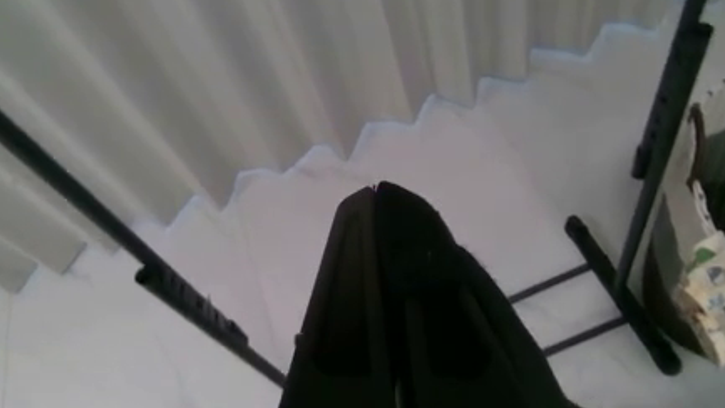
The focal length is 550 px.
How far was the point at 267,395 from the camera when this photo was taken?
127.7cm

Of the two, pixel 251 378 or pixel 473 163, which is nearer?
pixel 251 378

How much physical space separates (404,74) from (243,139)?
492 mm

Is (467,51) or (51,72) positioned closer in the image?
(51,72)

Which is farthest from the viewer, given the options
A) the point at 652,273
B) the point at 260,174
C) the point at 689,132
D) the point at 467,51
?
the point at 260,174

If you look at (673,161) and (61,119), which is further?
(61,119)

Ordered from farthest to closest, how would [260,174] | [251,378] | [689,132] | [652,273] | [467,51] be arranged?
[260,174] → [467,51] → [251,378] → [652,273] → [689,132]

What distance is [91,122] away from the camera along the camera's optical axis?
4.265ft

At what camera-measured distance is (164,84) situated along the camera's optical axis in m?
1.325

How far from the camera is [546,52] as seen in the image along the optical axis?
167.2 centimetres

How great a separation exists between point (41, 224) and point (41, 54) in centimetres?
57.5

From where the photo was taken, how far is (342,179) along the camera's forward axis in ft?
5.223

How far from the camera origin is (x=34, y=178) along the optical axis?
4.350 ft

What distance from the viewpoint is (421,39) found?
1491 mm

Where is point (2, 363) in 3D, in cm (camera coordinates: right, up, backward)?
(-104.7, -46.6, -149.2)

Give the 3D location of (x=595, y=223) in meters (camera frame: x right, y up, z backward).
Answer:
(0.565, -0.049, -1.348)

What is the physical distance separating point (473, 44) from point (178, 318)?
1.099 meters

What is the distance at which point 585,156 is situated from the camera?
146.2 centimetres

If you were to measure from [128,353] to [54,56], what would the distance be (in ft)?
2.580

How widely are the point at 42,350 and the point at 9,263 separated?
28.9 centimetres

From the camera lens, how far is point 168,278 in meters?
0.678

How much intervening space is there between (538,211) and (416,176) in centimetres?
34.1

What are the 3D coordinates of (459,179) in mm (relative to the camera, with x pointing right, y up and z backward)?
(264, 65, -1506)
